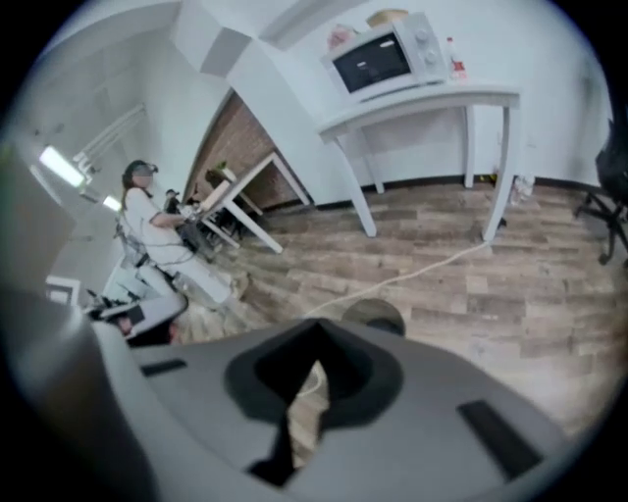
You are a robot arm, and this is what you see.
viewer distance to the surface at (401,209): 101.0 centimetres
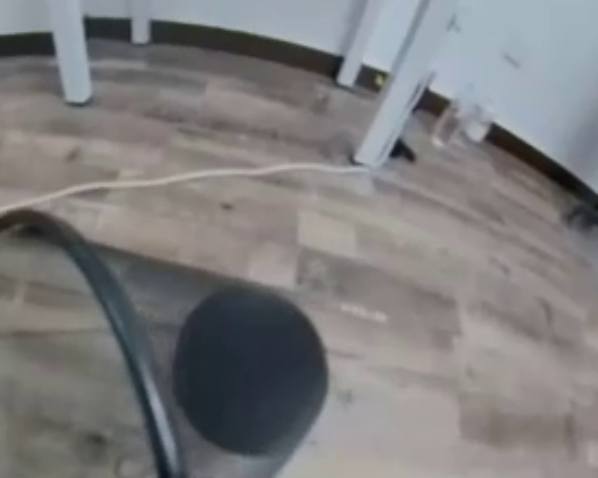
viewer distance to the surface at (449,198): 91.4 centimetres
